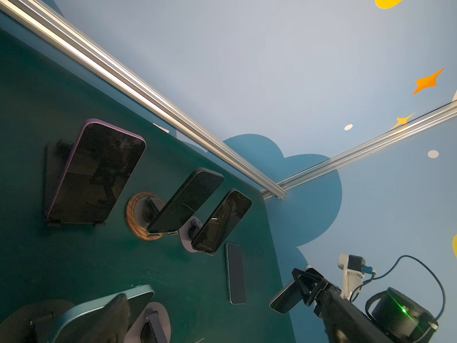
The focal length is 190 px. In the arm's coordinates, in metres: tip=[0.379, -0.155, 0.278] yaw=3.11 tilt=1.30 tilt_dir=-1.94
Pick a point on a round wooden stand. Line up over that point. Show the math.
Round wooden stand: pixel (136, 217)
Going straight down, the gripper lands at: (50, 334)
Error right in the picture: about 0.052 m
Error up in the picture: about 0.166 m
Picture right, in the arm's axes = (cos(yaw), sin(yaw)) = (cos(3.11), sin(3.11)) = (-1.000, 0.032)
Picture up, in the arm's axes = (-sin(yaw), cos(yaw)) = (-0.032, -1.000)
Move = error right * picture right + error up * picture up = 0.052 * (-1.000, 0.032) + 0.166 * (-0.032, -1.000) = (-0.057, -0.164) m
Target = tip + move = (0.379, -0.155) + (-0.057, -0.164) = (0.322, -0.319) m
Length of the move = sqrt((-0.057)^2 + (-0.164)^2) = 0.174 m
Lined up before moving (within 0.02 m)? 0.174 >= 0.02, so no
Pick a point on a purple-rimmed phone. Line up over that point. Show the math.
Purple-rimmed phone: pixel (95, 172)
Going straight down, the gripper lands at: (50, 334)
Error right in the picture: about -0.050 m, after correcting for the viewing angle (in raw pixels, the point is right of the landing spot)
Error up in the picture: about 0.144 m
Picture right, in the arm's axes = (cos(yaw), sin(yaw)) = (cos(3.11), sin(3.11)) = (-1.000, 0.032)
Picture up, in the arm's axes = (-sin(yaw), cos(yaw)) = (-0.032, -1.000)
Move = error right * picture right + error up * picture up = -0.050 * (-1.000, 0.032) + 0.144 * (-0.032, -1.000) = (0.045, -0.146) m
Target = tip + move = (0.379, -0.155) + (0.045, -0.146) = (0.424, -0.301) m
Length of the move = sqrt(0.045^2 + (-0.146)^2) = 0.153 m
Lined up before moving (within 0.02 m)? 0.153 >= 0.02, so no
